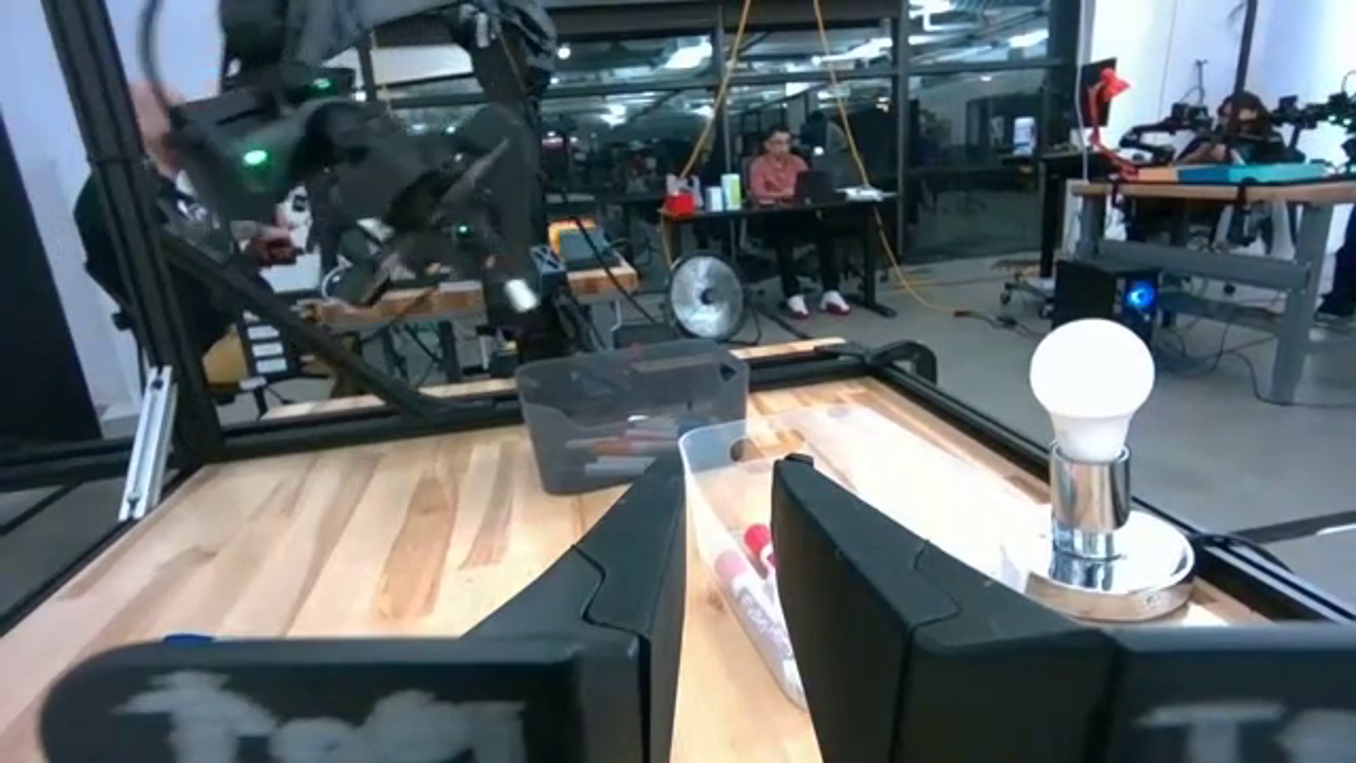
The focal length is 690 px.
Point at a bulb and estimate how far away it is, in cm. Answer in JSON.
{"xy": [1090, 361], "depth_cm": 35.8}
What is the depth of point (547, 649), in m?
0.035
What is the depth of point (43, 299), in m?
2.296
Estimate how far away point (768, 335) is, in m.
3.662
